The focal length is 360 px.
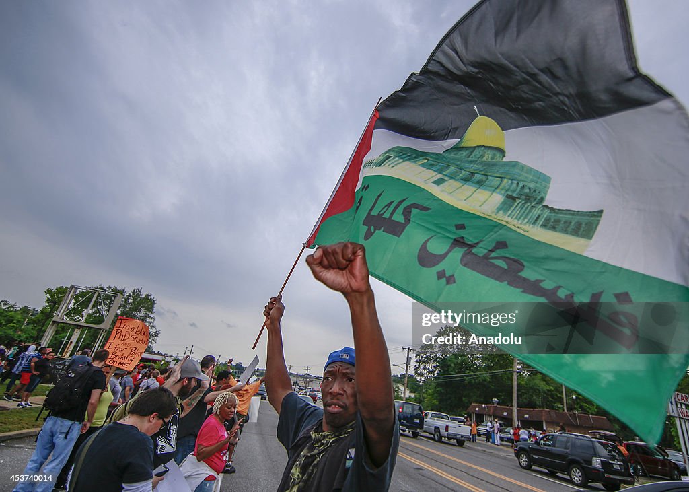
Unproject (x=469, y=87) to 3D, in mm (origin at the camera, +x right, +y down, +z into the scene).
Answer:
(1006, -1274, 2918)

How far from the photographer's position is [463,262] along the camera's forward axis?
2.24m

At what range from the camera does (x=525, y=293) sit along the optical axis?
1896 mm

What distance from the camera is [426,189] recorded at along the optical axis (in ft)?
9.34

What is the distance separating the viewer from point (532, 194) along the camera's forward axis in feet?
7.39

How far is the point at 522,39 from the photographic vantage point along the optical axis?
2.42m

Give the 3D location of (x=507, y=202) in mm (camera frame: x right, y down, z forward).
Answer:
(1050, -277, 2330)

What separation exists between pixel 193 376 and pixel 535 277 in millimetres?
4495

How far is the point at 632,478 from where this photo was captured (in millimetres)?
12164

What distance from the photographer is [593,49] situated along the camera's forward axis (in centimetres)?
202

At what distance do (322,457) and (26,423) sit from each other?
34.9 ft

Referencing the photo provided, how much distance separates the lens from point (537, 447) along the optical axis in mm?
15172

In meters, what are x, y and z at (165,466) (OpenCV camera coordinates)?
(-1.69, 2.08, 3.42)

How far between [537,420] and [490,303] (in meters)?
55.0

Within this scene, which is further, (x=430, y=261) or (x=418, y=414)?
(x=418, y=414)

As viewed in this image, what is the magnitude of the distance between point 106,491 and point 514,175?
3.48m

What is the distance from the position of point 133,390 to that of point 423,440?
17.1m

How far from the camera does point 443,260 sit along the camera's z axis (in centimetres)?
232

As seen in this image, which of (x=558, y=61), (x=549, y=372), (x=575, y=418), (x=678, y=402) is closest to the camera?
(x=549, y=372)

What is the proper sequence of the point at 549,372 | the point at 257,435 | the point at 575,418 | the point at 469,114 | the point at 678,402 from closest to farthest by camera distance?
1. the point at 549,372
2. the point at 469,114
3. the point at 678,402
4. the point at 257,435
5. the point at 575,418

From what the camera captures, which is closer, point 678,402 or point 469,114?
point 469,114

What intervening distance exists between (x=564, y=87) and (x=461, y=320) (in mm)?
1584

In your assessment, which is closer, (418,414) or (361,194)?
(361,194)
